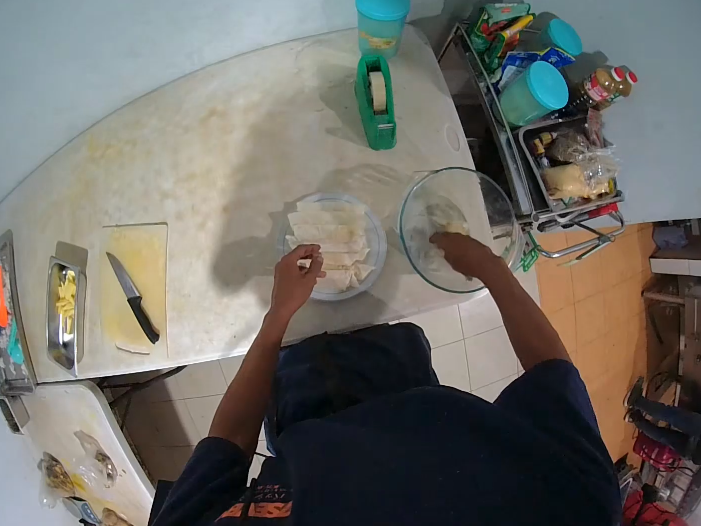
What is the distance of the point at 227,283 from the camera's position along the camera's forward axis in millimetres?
669

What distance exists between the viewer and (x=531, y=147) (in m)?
0.645

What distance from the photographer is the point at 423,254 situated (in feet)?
2.161

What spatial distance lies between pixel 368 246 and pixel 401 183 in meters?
0.161

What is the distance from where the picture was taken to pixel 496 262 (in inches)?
19.62

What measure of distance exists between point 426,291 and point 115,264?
0.797 metres

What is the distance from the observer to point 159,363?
64.7 cm

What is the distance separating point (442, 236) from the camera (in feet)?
1.951

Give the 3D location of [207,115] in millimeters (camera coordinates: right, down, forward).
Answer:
(-362, -380, 659)

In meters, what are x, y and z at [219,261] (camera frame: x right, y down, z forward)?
(-0.301, -0.004, 0.667)

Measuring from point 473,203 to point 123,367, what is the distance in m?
1.010

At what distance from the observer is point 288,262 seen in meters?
0.515

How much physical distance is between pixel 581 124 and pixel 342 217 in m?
0.740

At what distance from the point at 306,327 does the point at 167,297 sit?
36.2 cm

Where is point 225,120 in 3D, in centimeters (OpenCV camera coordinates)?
(-30.9, -35.6, 66.0)

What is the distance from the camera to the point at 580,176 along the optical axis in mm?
620

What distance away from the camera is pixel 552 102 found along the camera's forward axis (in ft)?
1.570

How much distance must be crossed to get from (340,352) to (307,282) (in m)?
0.135
